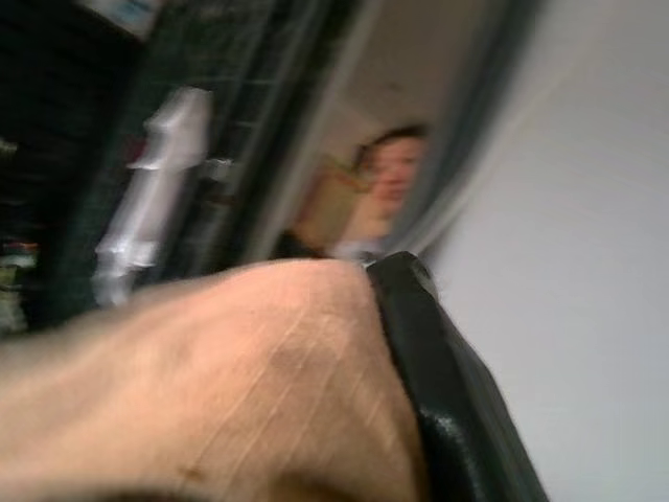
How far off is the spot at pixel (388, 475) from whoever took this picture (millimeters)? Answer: 61 mm.
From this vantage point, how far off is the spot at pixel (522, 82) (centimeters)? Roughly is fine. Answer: 79 cm.
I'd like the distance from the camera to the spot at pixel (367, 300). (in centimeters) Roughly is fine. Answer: 7 cm.
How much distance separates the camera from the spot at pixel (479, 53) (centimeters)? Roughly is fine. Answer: 85 cm.
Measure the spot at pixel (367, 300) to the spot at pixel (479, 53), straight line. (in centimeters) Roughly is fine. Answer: 91 cm.
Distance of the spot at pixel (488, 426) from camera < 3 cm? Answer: No.
